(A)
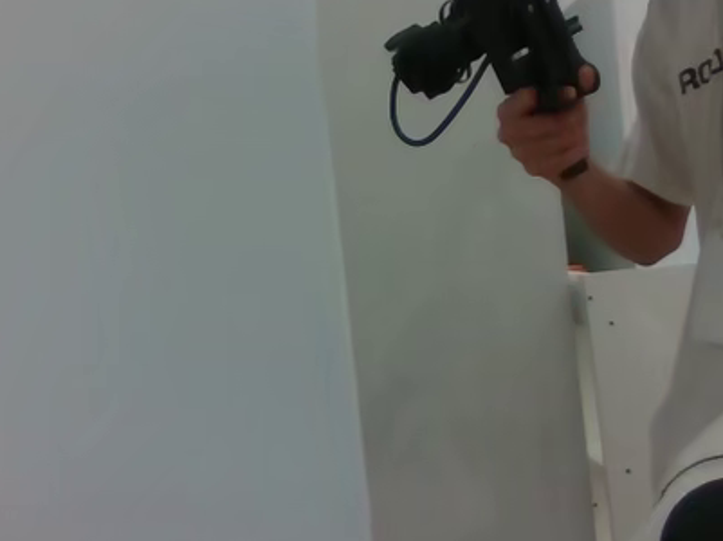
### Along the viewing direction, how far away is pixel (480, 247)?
1.901 m

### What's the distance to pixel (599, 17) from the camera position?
3.126 m

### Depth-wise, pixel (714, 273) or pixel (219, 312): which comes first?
Pixel (219, 312)

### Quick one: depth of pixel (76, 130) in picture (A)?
0.788 m

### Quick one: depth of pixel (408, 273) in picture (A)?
1.903 m

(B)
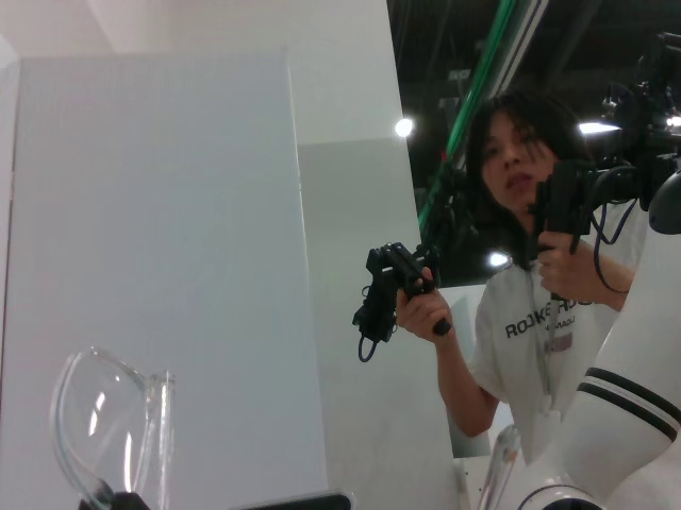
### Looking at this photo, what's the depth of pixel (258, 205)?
0.901 m

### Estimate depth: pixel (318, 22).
2.333 m

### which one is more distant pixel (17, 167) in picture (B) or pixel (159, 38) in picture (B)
Pixel (159, 38) in picture (B)

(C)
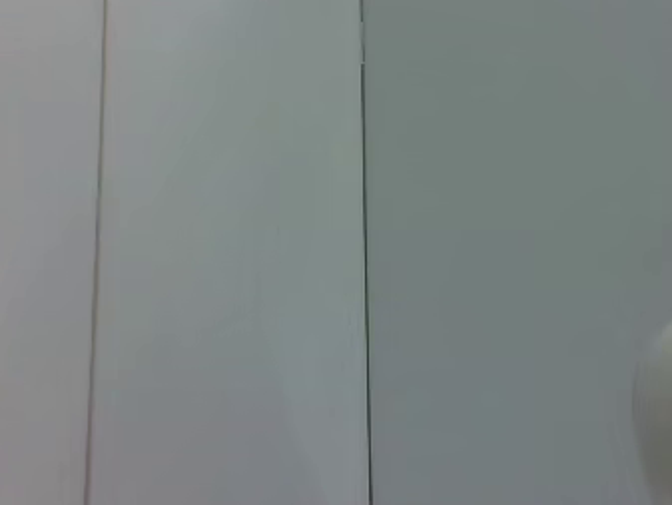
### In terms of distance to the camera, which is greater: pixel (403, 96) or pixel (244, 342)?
Pixel (403, 96)

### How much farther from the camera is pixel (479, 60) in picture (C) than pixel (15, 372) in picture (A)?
0.322 m

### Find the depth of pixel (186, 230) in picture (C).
0.849 m

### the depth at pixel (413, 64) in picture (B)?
5.245 m

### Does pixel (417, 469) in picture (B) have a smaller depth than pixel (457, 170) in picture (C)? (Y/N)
N

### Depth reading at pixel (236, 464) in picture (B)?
0.781 m

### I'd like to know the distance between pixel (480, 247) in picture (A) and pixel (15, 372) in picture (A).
1.213 m

